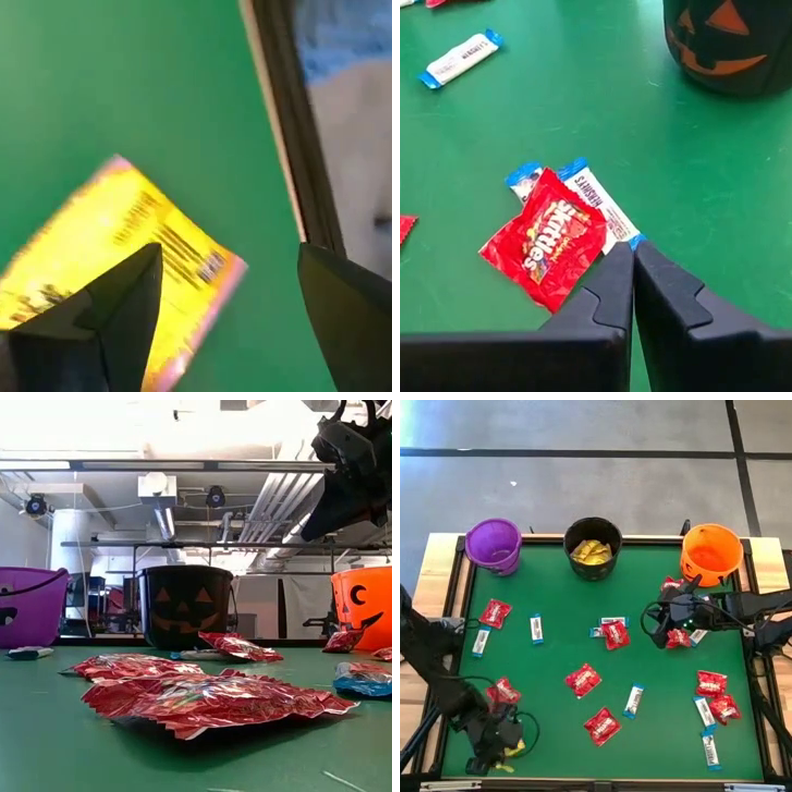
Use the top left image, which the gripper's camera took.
Prompt: Tell me the distance from the viewpoint to the yellow packet at (94, 240).
Response: ~5.4 inches.

Prompt: Is the yellow packet at (94, 240) left or right of the robot hand?
Response: Left.

